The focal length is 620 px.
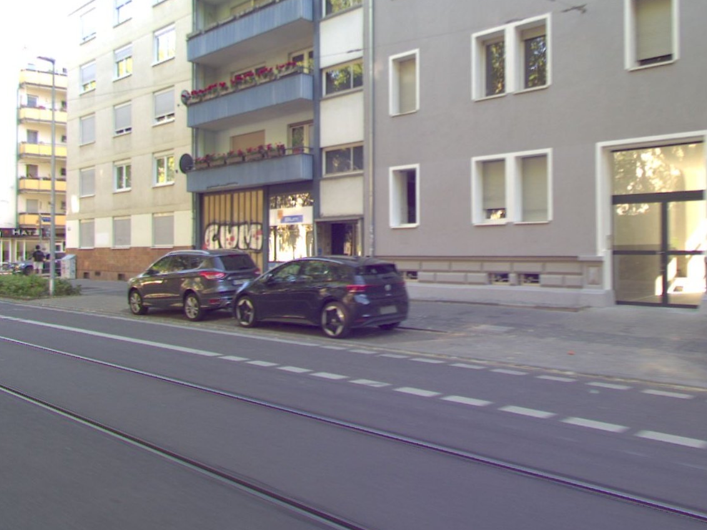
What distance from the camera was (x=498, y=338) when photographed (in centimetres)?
1179

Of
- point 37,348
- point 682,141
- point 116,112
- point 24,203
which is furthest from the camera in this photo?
point 24,203

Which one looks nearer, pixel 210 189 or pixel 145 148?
pixel 210 189

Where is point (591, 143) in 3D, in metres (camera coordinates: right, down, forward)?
(5.65, -2.80, 14.42)

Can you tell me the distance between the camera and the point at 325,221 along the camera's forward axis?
69.4ft

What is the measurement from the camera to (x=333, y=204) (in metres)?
20.9

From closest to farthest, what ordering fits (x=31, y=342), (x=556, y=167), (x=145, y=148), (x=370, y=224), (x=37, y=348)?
1. (x=37, y=348)
2. (x=31, y=342)
3. (x=556, y=167)
4. (x=370, y=224)
5. (x=145, y=148)

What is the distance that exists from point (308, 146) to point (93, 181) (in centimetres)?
1702

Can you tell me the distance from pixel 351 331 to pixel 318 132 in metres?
11.2

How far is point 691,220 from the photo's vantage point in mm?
19477

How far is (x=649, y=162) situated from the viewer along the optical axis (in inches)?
656

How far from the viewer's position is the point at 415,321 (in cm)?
1418

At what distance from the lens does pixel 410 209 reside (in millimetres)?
20044

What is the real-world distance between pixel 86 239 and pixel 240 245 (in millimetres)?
13783

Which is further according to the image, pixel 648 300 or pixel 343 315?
pixel 648 300

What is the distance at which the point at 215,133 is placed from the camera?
26750 mm

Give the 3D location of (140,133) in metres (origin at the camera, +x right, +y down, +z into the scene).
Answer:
(-10.11, -6.08, 30.07)

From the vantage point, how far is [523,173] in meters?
16.1

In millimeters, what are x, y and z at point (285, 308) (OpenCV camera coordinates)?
(-1370, 845, 12807)

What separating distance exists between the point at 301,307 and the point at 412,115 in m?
8.13

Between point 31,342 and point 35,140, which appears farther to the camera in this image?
point 35,140

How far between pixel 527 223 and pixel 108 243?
23627 mm

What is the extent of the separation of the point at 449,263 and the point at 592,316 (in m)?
4.78
